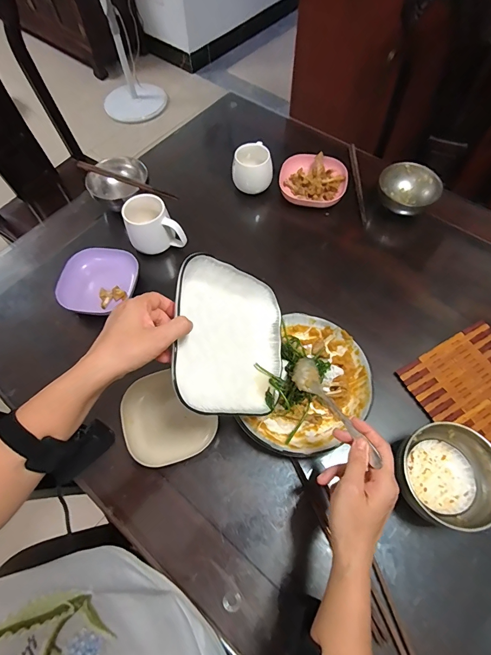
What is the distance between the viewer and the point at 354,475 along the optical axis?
0.375 meters

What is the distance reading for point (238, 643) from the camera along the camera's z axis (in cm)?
46.2

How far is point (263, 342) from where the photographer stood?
544 mm

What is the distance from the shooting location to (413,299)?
695 millimetres

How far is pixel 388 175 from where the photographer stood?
2.554 ft

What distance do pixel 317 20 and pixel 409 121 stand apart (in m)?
0.541

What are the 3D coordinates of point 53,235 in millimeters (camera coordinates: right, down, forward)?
(-419, -202, 780)

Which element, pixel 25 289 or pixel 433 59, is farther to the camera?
pixel 433 59

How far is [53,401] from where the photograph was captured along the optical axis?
344 millimetres

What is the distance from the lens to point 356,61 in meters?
1.337

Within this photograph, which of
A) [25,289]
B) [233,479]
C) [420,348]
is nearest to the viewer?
[233,479]

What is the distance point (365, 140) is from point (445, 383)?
112.1 cm

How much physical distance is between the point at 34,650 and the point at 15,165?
1582 mm

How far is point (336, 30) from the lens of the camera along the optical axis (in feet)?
4.348

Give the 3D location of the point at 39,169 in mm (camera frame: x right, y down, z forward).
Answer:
(-827, -633, 1433)

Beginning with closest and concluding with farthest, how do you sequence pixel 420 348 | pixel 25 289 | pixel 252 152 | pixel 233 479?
pixel 233 479 < pixel 420 348 < pixel 25 289 < pixel 252 152

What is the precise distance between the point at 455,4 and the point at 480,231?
69.3cm

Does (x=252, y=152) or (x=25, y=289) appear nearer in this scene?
(x=25, y=289)

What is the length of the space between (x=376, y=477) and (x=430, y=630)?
10.22 inches

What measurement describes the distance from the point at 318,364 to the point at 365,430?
0.157 meters

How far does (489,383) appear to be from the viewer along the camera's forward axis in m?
0.602

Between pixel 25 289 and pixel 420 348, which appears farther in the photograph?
pixel 25 289

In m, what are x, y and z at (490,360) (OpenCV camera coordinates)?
(0.423, 0.057, 0.619)
